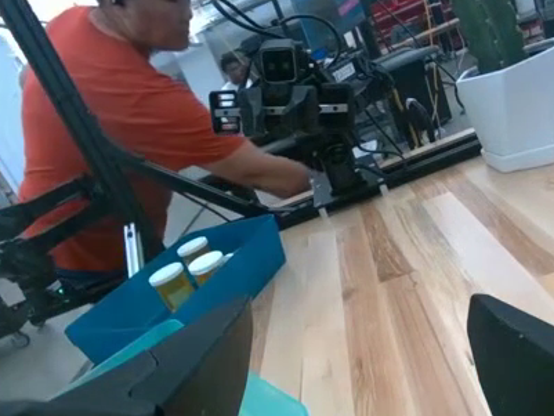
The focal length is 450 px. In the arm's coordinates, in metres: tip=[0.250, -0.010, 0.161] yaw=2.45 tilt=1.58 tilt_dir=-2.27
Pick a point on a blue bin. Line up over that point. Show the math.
Blue bin: at (220, 281)
Going straight down, the gripper lands: below the image
Offset right in the image ≈ -0.180 m
Offset up in the image ≈ 0.378 m
Image right, in the arm's axes = (cos(yaw), sin(yaw)) = (cos(2.45), sin(2.45)) = (-0.770, 0.638)
Image up, in the arm's axes = (-sin(yaw), cos(yaw)) = (-0.638, -0.770)
Move = offset right * image right + offset up * image up = -0.180 * (-0.770, 0.638) + 0.378 * (-0.638, -0.770) = (-0.103, -0.406) m
Goal = tip + move = (0.250, -0.010) + (-0.103, -0.406) = (0.147, -0.416) m
Distance to move = sqrt((-0.103)^2 + (-0.406)^2) = 0.419 m
Already lined up (within 0.02 m)? 0.419 >= 0.02, so no
